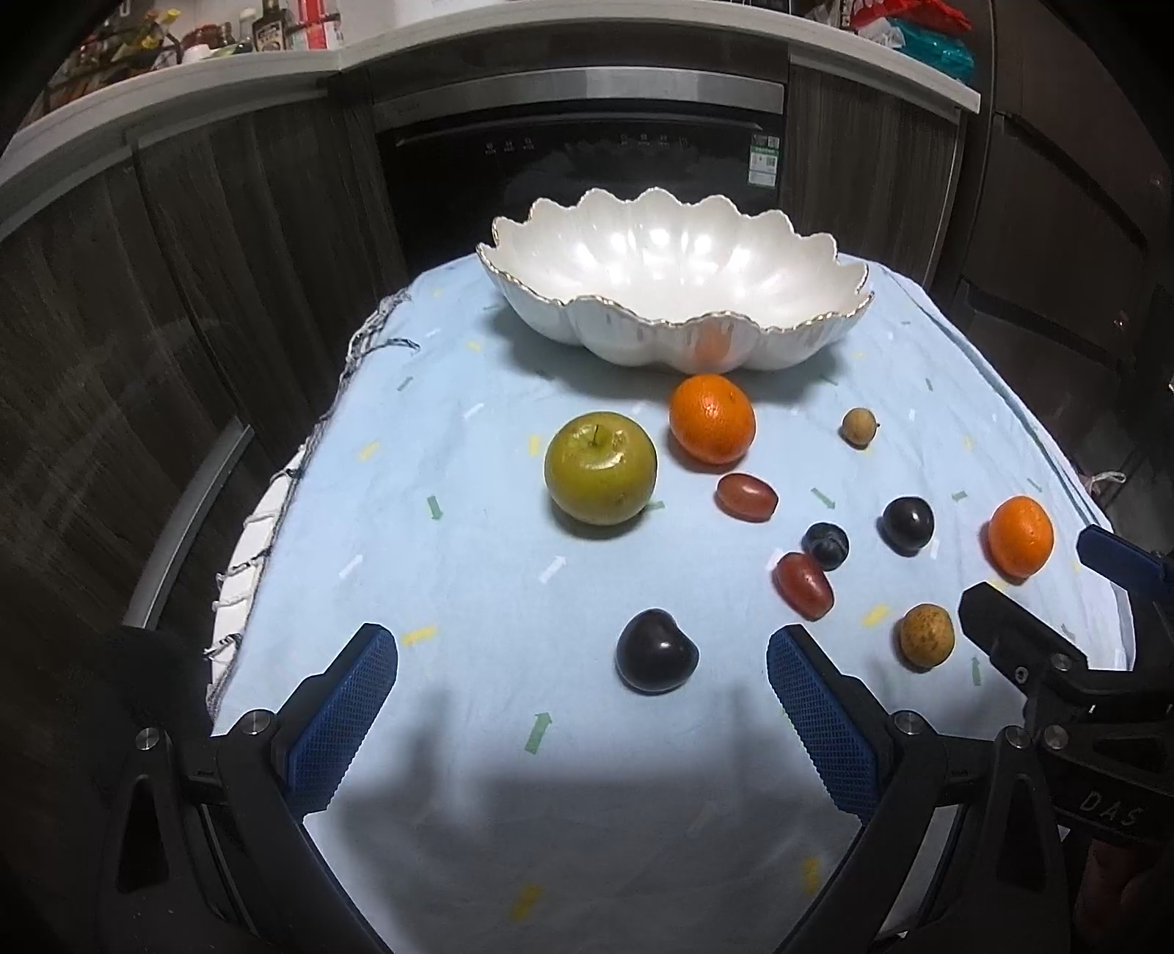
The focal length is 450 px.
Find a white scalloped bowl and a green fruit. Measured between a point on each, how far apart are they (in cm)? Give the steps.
White scalloped bowl: at (650, 279), depth ≈ 35.0 cm
Green fruit: at (601, 461), depth ≈ 17.3 cm
Offset across the image ≈ 18.3 cm
Depth offset = 35.0 - 17.3 = 17.7 cm
Straight-line distance = sqrt(offset across the image^2 + depth offset^2) = sqrt(18.3^2 + 17.7^2) = 25.5 cm
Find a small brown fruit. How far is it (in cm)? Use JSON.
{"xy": [927, 627], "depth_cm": 13.3}
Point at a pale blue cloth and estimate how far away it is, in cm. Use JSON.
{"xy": [679, 820], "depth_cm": 11.8}
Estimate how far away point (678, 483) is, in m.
0.214
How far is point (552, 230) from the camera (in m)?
0.338
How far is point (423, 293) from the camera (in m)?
0.365
